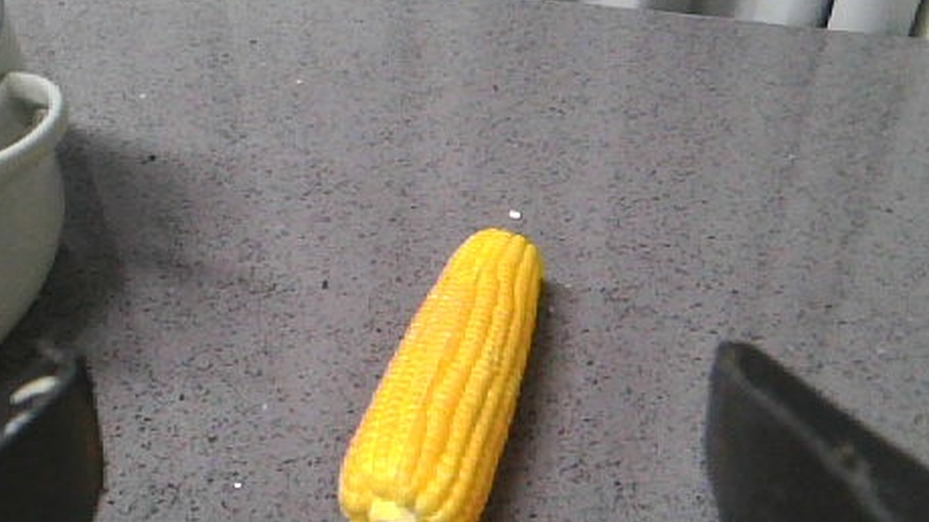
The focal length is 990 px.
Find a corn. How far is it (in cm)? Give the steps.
Position in the image: (446, 391)
Opposite edges: (384, 371), (513, 419)
Size in the image = √((513 - 384)² + (419 - 371)²) = 138 px
Physical size ≈ 5.1 cm
Distance = focal length × physical size / size in the image = 990 × 5.1 / 138 = 36.6 cm
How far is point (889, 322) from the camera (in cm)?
44.6
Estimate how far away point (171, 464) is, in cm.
38.8
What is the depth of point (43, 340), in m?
0.44
